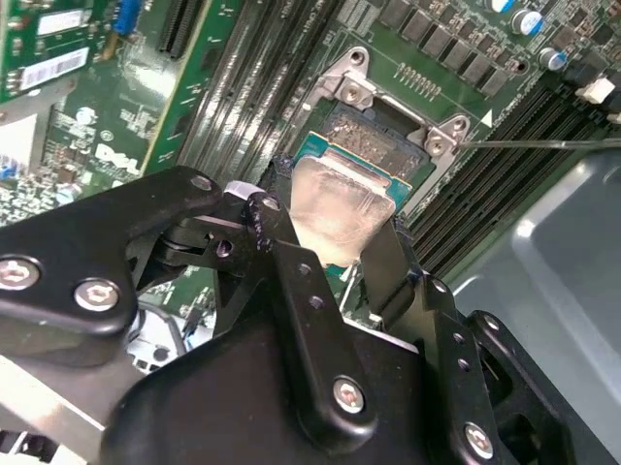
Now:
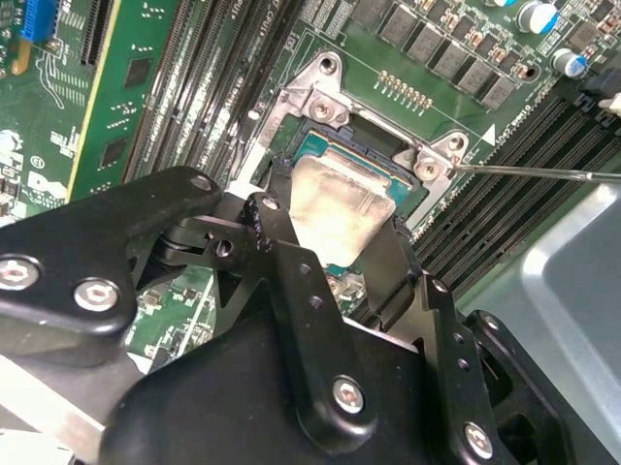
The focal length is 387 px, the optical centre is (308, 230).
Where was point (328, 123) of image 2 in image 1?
[355, 105]
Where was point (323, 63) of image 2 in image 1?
[353, 56]
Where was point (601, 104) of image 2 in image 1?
[576, 92]
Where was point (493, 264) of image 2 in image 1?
[489, 231]
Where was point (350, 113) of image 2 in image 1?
[374, 97]
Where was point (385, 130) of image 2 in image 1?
[402, 112]
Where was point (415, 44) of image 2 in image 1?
[429, 41]
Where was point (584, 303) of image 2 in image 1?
[564, 259]
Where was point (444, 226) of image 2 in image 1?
[448, 195]
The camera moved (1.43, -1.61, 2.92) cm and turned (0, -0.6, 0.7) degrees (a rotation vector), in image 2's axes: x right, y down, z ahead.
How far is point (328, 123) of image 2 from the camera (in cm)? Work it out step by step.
Same point in image 1: (355, 105)
Lens distortion: small
Without the rotation = (355, 105) rotated by (0, 0.6, -0.7) degrees = (358, 104)
Disparity in x = 358 - 328 = 30 px
Pixels from centre = 358 - 308 = 50 px
Depth = (focal length × move right - pixels from centre × move ahead) / disparity = (387 × 1.43 - 50 × 2.92) / 30 = (553.41 - 146) / 30 = 407.41 / 30 = 13.6 cm
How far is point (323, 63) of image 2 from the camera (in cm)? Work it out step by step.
Same point in image 1: (353, 56)
Lens distortion: small
Without the rotation = (353, 56) rotated by (0, 0.6, -0.7) degrees = (355, 55)
Disparity in x = 355 - 323 = 32 px
Pixels from centre = 355 - 308 = 47 px
Depth = (focal length × move right - pixels from centre × move ahead) / disparity = (387 × 1.43 - 47 × 2.92) / 32 = (553.41 - 137.24) / 32 = 416.17 / 32 = 13.0 cm
